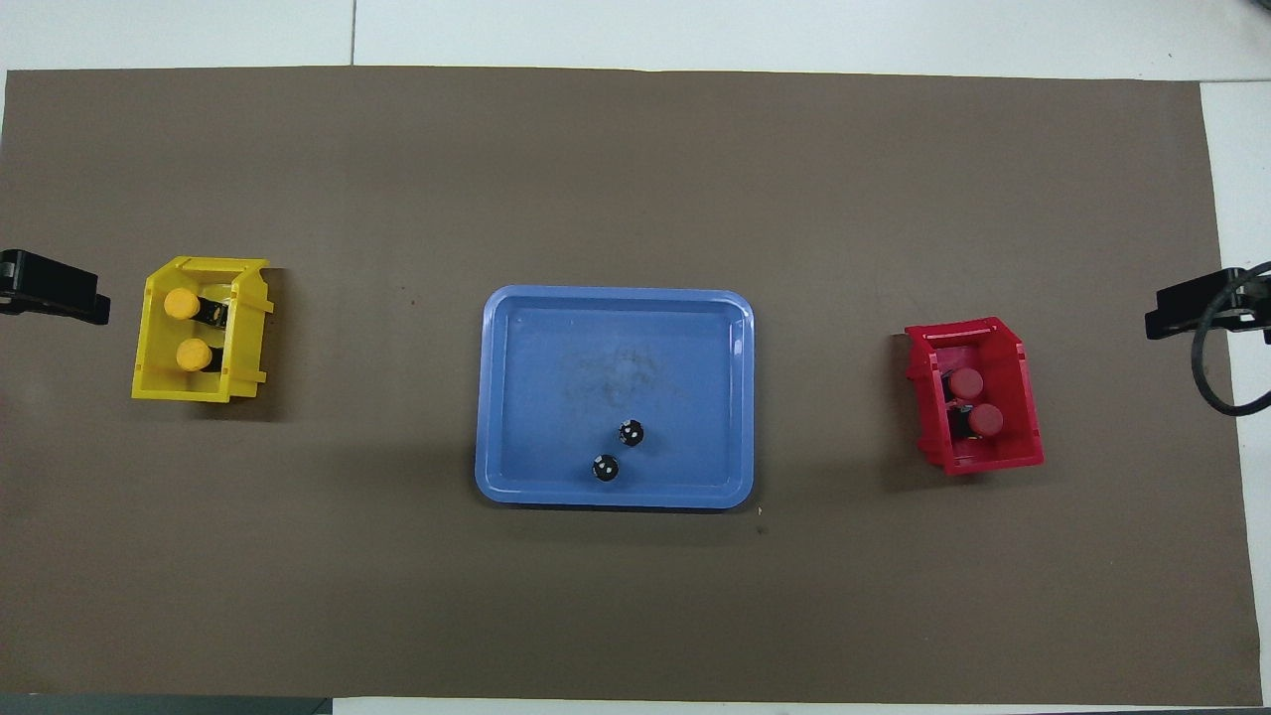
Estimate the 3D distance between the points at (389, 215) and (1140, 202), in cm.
97.4
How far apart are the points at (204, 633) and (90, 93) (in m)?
0.722
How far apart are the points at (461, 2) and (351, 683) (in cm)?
87.8
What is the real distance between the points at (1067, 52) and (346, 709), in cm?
124.1
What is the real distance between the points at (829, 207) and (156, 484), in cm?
91.5
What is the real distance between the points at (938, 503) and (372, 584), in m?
0.698
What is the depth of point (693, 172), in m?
0.887
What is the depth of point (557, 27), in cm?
91.4
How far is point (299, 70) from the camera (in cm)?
90.0
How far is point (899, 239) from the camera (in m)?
0.880
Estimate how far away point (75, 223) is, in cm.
88.2
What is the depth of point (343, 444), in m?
0.841
